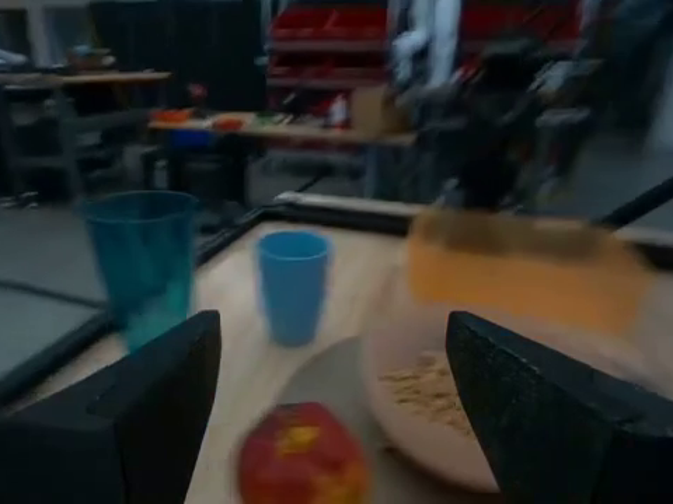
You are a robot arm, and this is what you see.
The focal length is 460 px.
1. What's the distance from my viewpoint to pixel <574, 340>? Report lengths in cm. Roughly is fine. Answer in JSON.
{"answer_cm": 49}
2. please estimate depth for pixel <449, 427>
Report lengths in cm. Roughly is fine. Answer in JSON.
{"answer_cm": 30}
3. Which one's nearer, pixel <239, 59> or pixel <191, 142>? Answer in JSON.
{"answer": "pixel <191, 142>"}
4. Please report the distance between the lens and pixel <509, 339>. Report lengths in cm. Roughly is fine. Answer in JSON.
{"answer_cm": 9}
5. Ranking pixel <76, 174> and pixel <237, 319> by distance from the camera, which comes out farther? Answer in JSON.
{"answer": "pixel <76, 174>"}
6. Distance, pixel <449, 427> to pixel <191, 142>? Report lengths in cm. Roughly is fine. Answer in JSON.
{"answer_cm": 334}
